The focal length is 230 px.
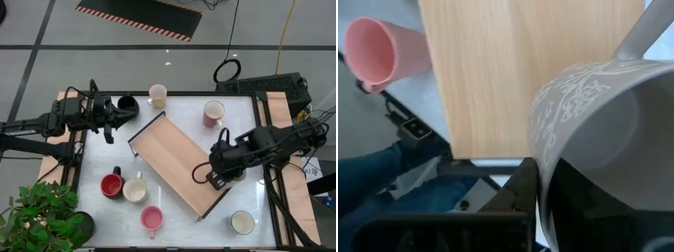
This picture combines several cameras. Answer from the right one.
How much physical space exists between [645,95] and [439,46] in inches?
7.53

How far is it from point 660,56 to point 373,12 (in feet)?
1.53

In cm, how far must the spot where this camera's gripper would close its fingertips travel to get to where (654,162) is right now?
8.3

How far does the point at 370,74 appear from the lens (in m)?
0.34

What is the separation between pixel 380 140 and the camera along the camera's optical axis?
156.7 centimetres

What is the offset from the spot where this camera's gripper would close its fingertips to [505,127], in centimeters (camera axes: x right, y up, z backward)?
(-1.6, 1.8, -13.0)

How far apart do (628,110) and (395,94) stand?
422 millimetres

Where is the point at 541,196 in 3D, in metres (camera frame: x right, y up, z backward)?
(0.013, -0.025, -0.081)

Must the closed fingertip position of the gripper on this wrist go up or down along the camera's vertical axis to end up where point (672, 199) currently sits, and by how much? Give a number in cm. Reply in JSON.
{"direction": "down", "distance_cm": 2.1}

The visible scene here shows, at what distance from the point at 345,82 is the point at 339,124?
1.111 ft

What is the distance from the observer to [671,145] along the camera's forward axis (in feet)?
0.43

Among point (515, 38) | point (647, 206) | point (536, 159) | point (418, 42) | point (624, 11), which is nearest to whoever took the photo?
point (536, 159)

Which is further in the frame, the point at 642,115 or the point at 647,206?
the point at 642,115

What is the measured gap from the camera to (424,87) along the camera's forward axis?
0.42 meters

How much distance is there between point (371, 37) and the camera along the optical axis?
339 millimetres

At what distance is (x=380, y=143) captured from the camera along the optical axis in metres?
1.58

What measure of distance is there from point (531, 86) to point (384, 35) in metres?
0.26

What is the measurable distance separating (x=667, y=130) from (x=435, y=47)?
0.704 feet

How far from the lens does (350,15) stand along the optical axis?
0.43 meters

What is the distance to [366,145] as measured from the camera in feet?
5.36

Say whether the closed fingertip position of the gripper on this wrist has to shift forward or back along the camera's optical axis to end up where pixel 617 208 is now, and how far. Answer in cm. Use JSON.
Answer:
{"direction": "back", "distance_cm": 5.1}

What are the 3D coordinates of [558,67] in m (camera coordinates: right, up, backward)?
(0.047, 0.053, -0.203)

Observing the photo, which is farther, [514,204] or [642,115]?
[642,115]

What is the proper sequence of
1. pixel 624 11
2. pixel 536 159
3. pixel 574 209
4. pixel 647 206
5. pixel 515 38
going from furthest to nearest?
pixel 515 38 > pixel 624 11 > pixel 647 206 > pixel 536 159 > pixel 574 209

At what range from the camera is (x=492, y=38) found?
0.21 m

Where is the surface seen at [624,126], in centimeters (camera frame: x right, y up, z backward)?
(8.3, 0.0, -15.4)
